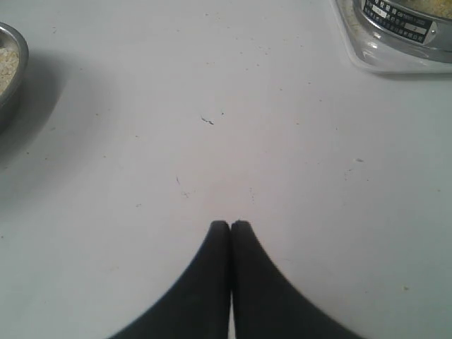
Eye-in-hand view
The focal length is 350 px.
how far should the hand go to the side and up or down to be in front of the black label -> 7.0 inches to the right, 2.7 inches up
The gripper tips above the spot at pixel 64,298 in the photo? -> yes
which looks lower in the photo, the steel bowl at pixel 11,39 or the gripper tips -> the gripper tips
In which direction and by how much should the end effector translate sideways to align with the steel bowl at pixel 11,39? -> 8.6 inches to the left
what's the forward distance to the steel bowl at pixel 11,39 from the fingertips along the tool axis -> roughly 10.8 inches
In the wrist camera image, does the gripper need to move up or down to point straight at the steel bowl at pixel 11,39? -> up
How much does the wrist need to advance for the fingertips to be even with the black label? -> roughly 10.6 inches
